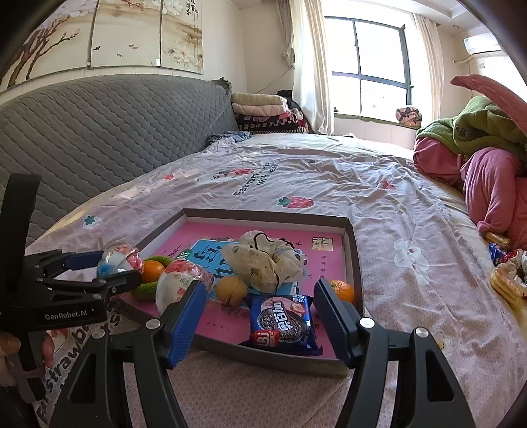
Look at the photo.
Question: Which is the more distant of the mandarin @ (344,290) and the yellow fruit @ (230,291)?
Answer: the yellow fruit

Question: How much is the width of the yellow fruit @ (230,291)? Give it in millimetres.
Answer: about 31 millimetres

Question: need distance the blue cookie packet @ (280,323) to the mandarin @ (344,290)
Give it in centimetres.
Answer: about 6.6 centimetres

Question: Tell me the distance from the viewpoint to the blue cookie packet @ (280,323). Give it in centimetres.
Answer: about 15.1 centimetres

